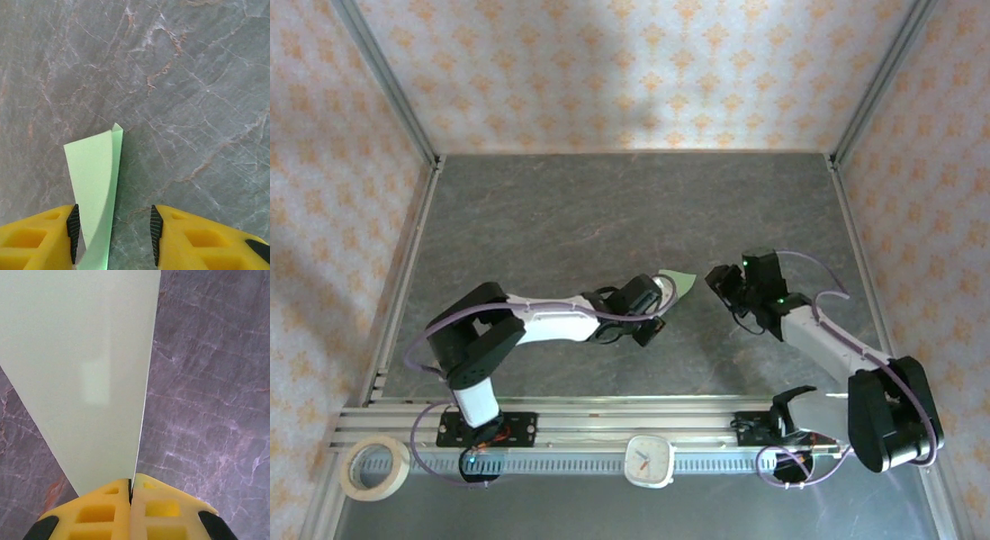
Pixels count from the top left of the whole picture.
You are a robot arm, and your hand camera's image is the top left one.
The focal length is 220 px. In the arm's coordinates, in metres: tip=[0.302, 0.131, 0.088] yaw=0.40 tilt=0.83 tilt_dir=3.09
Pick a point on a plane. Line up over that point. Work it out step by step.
Plane: pixel (95, 180)
Spot straight below the gripper: (193, 177)
Error right in the picture ≈ -0.092 m
Error up in the picture ≈ -0.023 m
Picture right, in the arm's axes = (cos(yaw), sin(yaw)) = (cos(0.40), sin(0.40)) = (0.921, 0.389)
Picture up, in the arm's axes = (-sin(yaw), cos(yaw)) = (-0.389, 0.921)
Move = error right × picture right + error up × picture up = -0.092 × (0.921, 0.389) + (-0.023) × (-0.389, 0.921) = (-0.076, -0.057) m
Target = tip + move = (0.302, 0.131) + (-0.076, -0.057) = (0.226, 0.074) m
Distance to move = √((-0.076)² + (-0.057)²) = 0.095 m
Lined up before moving (within 0.02 m)? 0.095 ≥ 0.02, so no
